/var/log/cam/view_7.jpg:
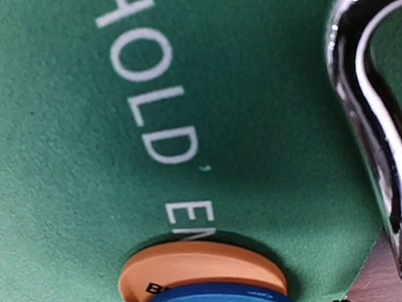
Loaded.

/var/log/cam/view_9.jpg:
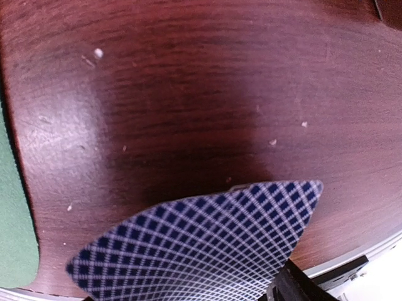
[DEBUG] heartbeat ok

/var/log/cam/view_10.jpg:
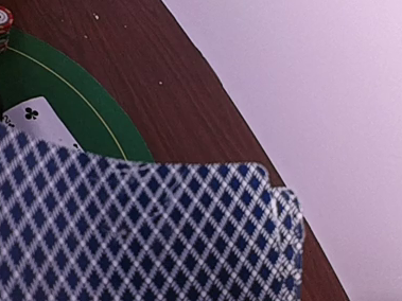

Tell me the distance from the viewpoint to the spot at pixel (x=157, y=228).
Around 6.2 cm.
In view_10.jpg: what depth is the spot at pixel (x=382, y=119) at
The spot at pixel (x=382, y=119) sits about 46.7 cm away.
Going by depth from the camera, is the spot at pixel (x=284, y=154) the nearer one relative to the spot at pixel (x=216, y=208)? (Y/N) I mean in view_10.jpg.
N
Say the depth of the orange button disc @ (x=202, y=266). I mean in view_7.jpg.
The depth is 7.9 cm.
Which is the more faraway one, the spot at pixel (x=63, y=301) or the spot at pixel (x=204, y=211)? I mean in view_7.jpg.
Probably the spot at pixel (x=63, y=301).
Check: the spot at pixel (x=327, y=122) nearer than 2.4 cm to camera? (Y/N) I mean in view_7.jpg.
N
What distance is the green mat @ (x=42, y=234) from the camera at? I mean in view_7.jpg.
Somewhere near 8.1 cm.
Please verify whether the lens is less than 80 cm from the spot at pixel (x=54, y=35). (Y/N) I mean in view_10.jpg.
Y
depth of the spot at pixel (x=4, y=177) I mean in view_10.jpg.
Depth: 4.7 cm.
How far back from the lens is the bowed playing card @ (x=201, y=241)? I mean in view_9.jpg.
About 6.0 cm from the camera.
